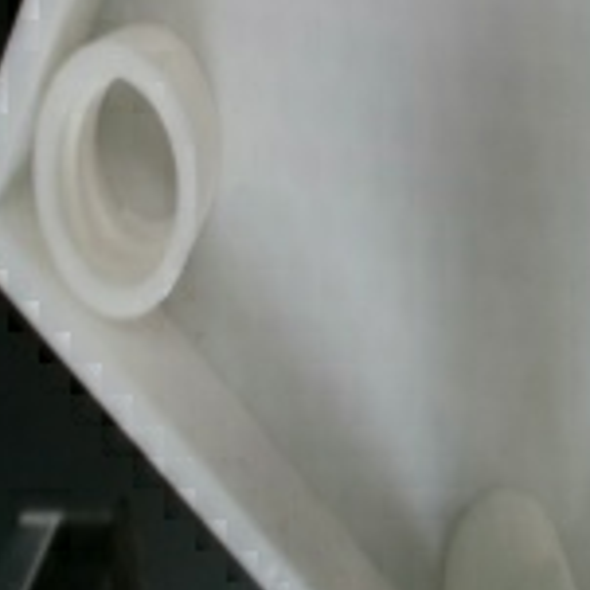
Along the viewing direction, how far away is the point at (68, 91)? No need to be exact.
0.13 m
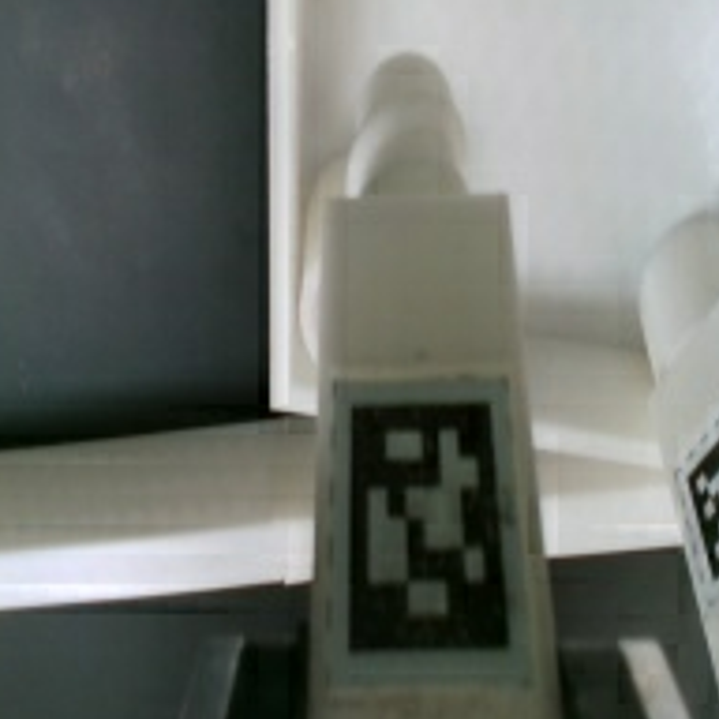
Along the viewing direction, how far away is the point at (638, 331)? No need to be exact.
0.21 m
